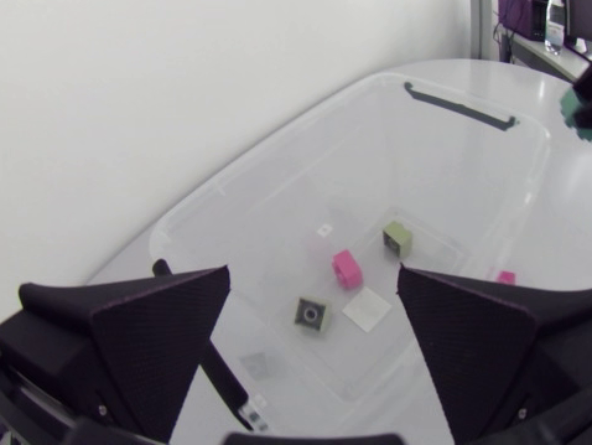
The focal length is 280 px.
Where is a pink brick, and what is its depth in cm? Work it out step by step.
Position in the image: (344, 267)
Endpoints: (338, 252), (356, 288)
Size in pixels = √((356 - 338)² + (288 - 252)²) = 40 px
Real size ≈ 4.5 cm
Depth = focal length × real size / size in pixels = 280 × 4.5 / 40 = 31.5 cm
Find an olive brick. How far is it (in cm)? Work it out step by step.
Position in the image: (396, 238)
Endpoints: (385, 226), (410, 251)
Size in pixels = √((410 - 385)² + (251 - 226)²) = 35 px
Real size ≈ 4.1 cm
Depth = focal length × real size / size in pixels = 280 × 4.1 / 35 = 32.8 cm
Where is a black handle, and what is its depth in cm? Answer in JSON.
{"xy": [457, 107], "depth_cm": 23.5}
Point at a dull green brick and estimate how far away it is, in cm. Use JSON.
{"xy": [311, 314], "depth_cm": 27.7}
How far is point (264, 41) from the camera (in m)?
0.471
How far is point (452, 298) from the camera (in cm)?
6.8
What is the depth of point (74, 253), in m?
0.369
